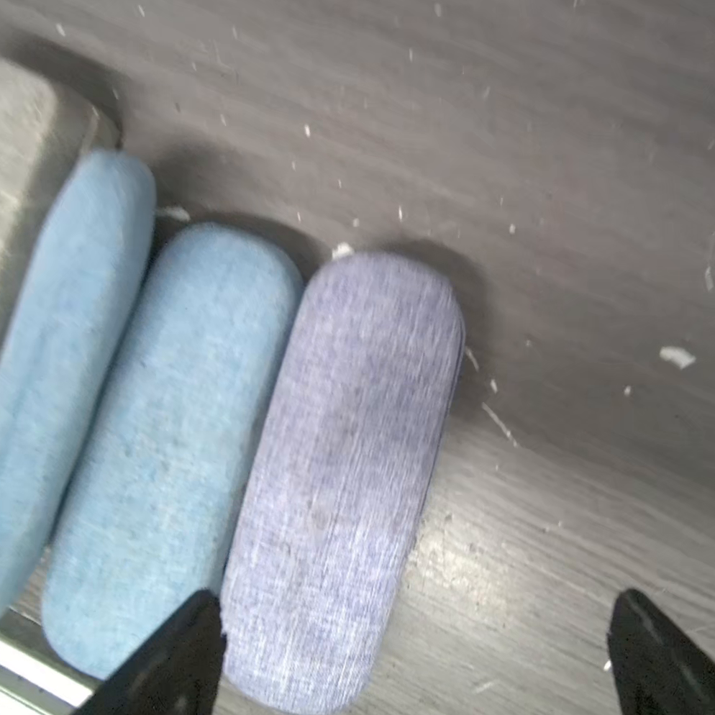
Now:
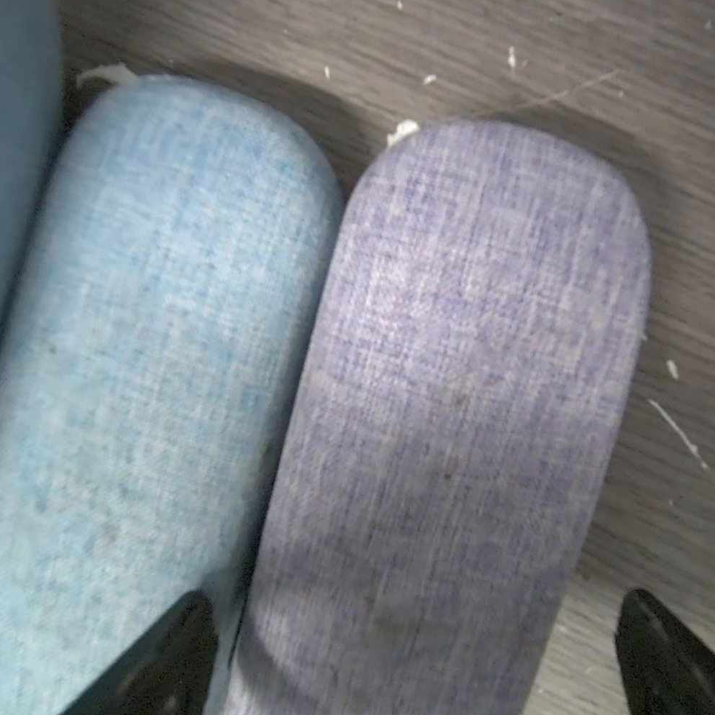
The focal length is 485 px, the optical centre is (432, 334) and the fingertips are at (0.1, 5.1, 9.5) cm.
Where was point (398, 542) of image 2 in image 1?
[325, 469]
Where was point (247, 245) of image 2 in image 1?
[250, 311]
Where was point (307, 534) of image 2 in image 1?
[276, 466]
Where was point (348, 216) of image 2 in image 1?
[305, 297]
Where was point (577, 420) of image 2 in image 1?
[421, 404]
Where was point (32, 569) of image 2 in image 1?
[118, 490]
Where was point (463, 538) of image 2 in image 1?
[361, 468]
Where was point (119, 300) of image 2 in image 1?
[181, 339]
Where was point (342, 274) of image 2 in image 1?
[300, 326]
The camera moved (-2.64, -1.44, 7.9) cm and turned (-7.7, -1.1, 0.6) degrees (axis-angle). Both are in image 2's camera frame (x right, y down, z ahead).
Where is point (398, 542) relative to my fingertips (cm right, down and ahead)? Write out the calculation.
Match in image 1: (325, 469)
Lens distortion: small
With the camera's turn undone = (325, 469) rotated by (7.7, 1.1, -0.6) degrees = (339, 402)
Disparity in y = 402 − 542 = -140 px
Pixels from centre = 402 − 334 = 68 px
Depth = (focal length × move down − pixels from centre × move ahead) ÷ disparity = (485 × (-1.44) − 68 × 7.9) ÷ (-140) = (-698.4 − 537.2) ÷ (-140) = -1235.6 ÷ (-140) = 8.8 cm
Right of the camera ≈ -0.6 cm
Down from the camera ≈ 3.5 cm
From the fingertips = (right, down, depth) − fingertips = (-0.6, 3.5, 8.8) − (0.1, 5.1, 9.5) = (-0.7, -1.6, -0.7) cm
Would closing now pinch that exact spot? maybe
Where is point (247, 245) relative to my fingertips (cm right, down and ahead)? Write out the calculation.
Match in image 1: (250, 311)
Lens distortion: small, but non-square pixels can throw off triangulation
Depth by eye ≈ 8.7 cm
Right of the camera = (x − centre x) × depth ÷ focal length = (247 − 432) × 8.7 ÷ 485 = -3.3 cm
Down from the camera = (y − centre y) × depth ÷ focal length = (245 − 334) × 8.7 ÷ 485 = -1.6 cm
From the fingertips = (right, down, depth) − fingertips = (-3.3, -1.6, 8.7) − (0.1, 5.1, 9.5) = (-3.4, -6.7, -0.8) cm
Would closing now pinch that exact spot? no
